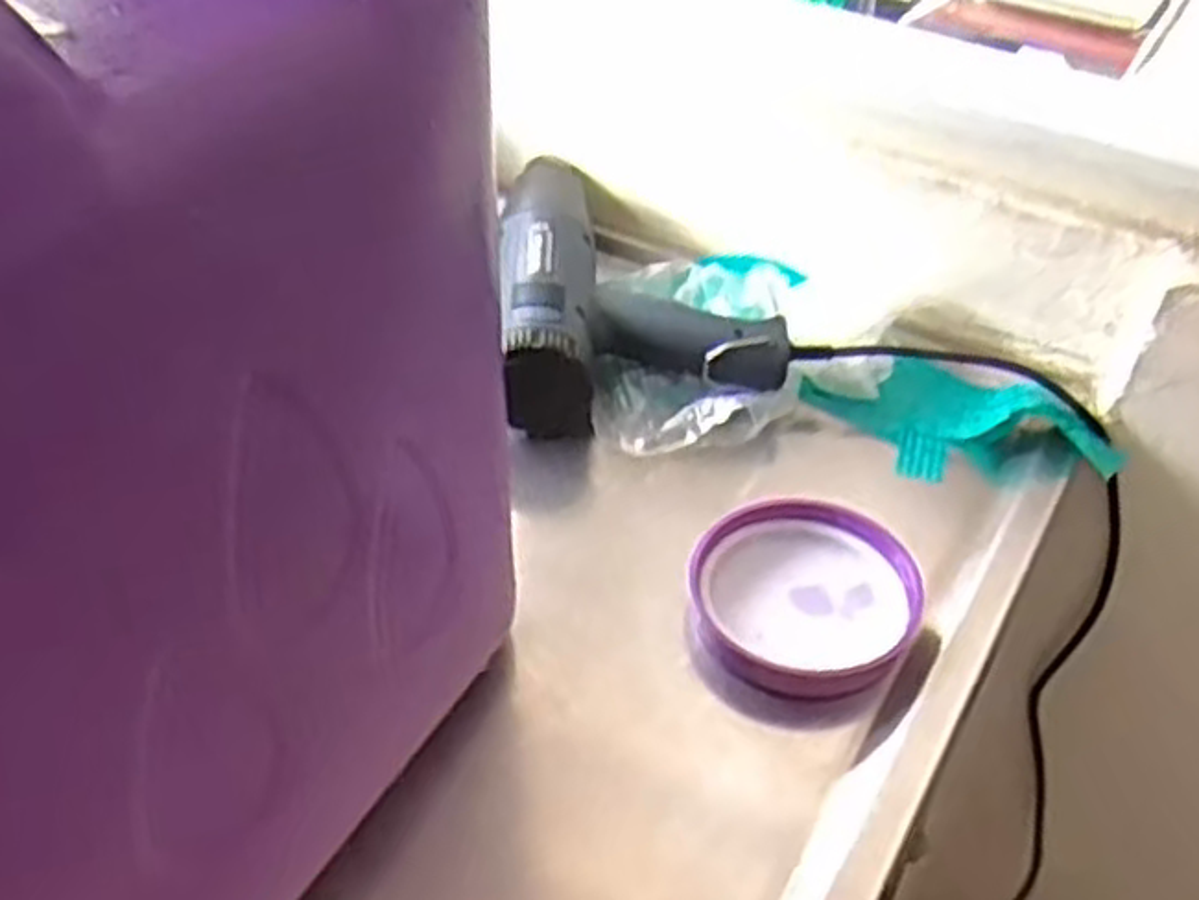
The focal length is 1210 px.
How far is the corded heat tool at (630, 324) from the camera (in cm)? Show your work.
Opposite edges: (501, 328), (787, 328)
True size across the view ≈ 18.6 cm
Size in the image = 787 − 501 = 286 px
Depth = focal length × true size / size in the image = 1210 × 18.6 / 286 = 78.7 cm
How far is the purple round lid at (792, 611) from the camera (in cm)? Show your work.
Opposite edges: (688, 599), (924, 599)
True size across the view ≈ 12.3 cm
Size in the image = 924 − 688 = 236 px
Depth = focal length × true size / size in the image = 1210 × 12.3 / 236 = 63.1 cm
